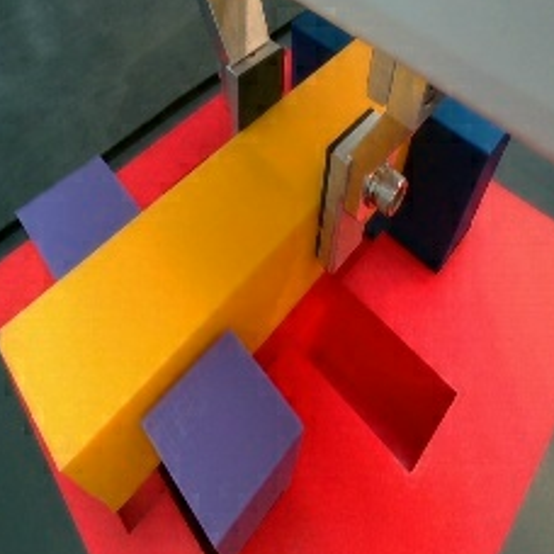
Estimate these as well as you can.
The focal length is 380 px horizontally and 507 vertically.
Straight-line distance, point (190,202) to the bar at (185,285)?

around 2.3 centimetres

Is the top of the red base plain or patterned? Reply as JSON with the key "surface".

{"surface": "plain"}

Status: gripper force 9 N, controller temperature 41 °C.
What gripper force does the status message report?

The reported gripper force is 9 N.

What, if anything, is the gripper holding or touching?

The gripper has a long yellow block between its fingers.

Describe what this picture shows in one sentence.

A gripper with metal fingers is around a long yellow block above a red base with a rectangular slot, with purple and dark blue blocks nearby.

